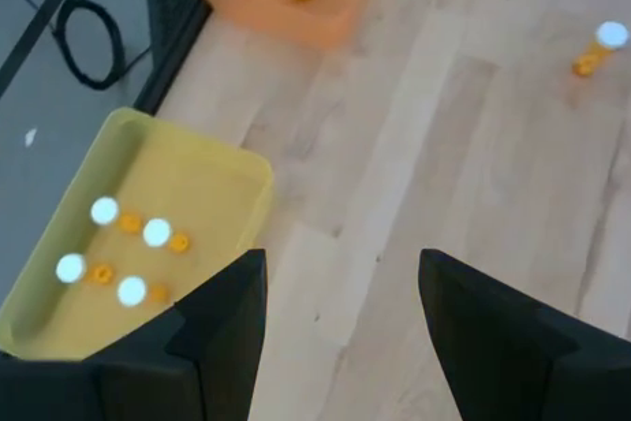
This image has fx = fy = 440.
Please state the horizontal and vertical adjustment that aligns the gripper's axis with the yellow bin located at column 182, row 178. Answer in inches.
Left by 5.8 in / down by 3.8 in
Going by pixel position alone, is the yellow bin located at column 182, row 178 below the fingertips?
No
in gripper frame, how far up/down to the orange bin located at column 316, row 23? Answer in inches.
Up by 2.6 in
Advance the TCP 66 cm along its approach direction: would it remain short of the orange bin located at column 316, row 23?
No
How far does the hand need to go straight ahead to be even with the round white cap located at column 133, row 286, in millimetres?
249 mm
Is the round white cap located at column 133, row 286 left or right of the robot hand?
Left
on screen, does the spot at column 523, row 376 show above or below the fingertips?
Below
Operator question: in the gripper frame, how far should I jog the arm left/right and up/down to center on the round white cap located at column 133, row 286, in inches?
Left by 6.6 in / down by 6.3 in
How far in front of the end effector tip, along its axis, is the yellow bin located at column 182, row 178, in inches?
14.6 in
